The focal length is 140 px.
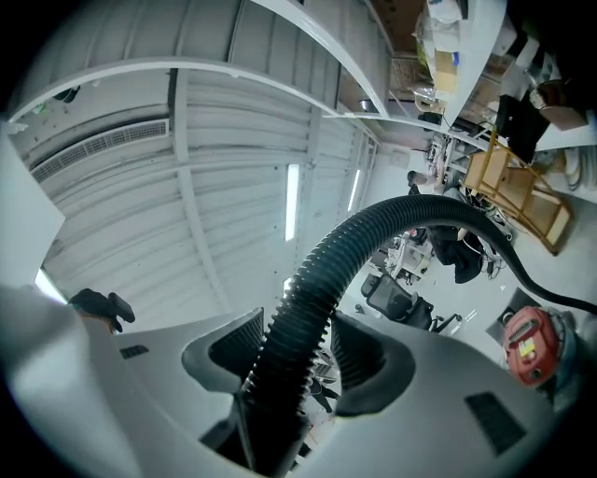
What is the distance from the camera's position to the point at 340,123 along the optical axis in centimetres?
253.8

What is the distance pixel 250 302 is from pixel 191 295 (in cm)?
137.7

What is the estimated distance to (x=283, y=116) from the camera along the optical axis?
1.587m

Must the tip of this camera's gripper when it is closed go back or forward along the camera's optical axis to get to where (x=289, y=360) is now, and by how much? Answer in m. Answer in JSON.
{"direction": "back", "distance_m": 0.024}

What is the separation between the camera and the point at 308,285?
0.095 metres

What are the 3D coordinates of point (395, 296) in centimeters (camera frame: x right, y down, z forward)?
(116.0, 61.9, 140.2)

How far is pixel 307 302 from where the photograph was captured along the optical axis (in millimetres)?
93

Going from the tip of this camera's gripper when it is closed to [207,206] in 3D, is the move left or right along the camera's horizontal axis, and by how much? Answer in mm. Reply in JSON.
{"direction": "left", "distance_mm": 1044}

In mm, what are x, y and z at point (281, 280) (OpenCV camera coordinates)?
(-407, 928, 3477)

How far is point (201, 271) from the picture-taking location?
68.30 inches

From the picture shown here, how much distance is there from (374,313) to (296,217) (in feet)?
13.216

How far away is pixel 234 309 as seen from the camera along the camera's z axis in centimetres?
255.0

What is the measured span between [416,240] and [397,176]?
2.708 metres

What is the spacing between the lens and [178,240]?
1.339m

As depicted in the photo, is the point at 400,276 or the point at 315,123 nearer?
the point at 315,123

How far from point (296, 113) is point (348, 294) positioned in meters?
4.962

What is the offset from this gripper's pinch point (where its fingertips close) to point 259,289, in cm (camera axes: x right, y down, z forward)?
(-81.6, 95.7, 284.3)

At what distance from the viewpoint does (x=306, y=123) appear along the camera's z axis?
1929mm

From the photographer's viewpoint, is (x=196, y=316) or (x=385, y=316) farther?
(x=196, y=316)

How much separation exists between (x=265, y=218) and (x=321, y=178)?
160.3cm

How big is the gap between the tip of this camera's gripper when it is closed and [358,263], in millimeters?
65

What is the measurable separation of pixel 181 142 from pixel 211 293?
207.4 cm

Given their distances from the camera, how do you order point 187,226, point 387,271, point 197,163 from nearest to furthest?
point 197,163
point 187,226
point 387,271

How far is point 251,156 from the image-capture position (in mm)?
1561

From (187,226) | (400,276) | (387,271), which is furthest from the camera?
(400,276)

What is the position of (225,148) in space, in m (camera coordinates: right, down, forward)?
(-0.808, -1.066, 1.302)

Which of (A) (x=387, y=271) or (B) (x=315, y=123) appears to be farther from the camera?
(A) (x=387, y=271)
